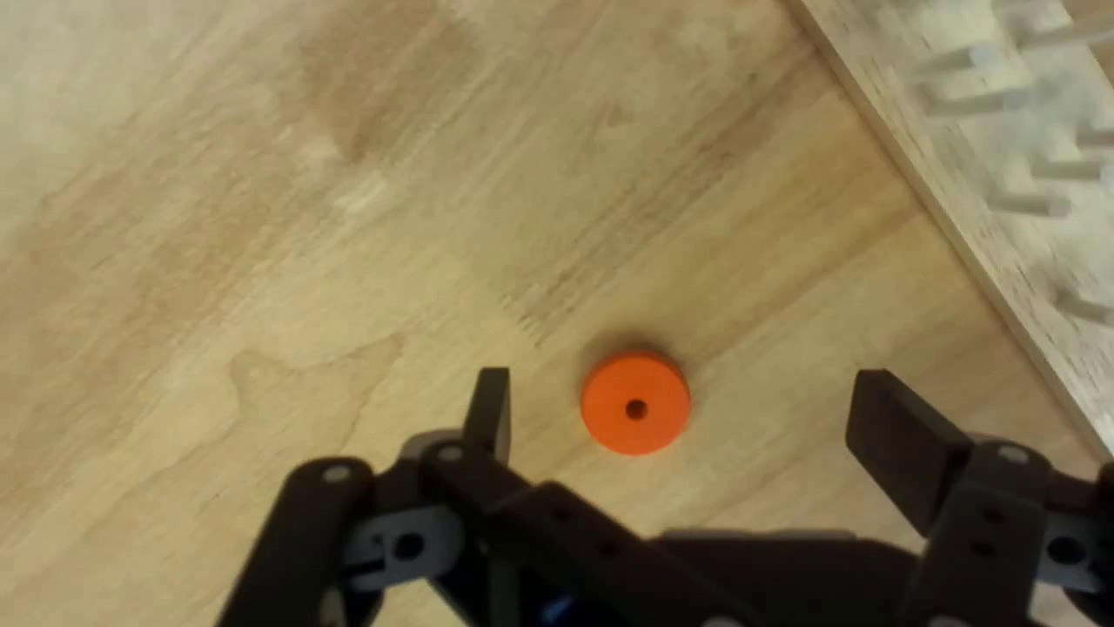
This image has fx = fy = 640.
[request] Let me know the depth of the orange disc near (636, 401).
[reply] ~21.6 cm
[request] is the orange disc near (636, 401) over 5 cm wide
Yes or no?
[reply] No
